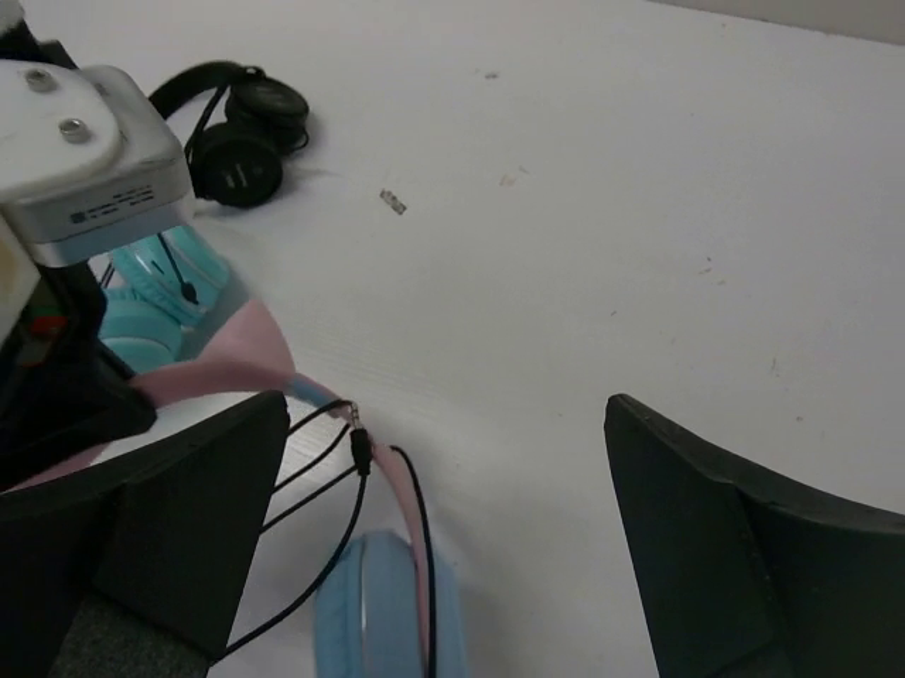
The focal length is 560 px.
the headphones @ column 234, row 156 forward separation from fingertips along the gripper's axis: 0.306 m
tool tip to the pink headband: 0.145 m
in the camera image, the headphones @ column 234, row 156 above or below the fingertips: Above
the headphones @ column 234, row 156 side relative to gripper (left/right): Left
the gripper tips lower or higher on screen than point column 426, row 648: Higher
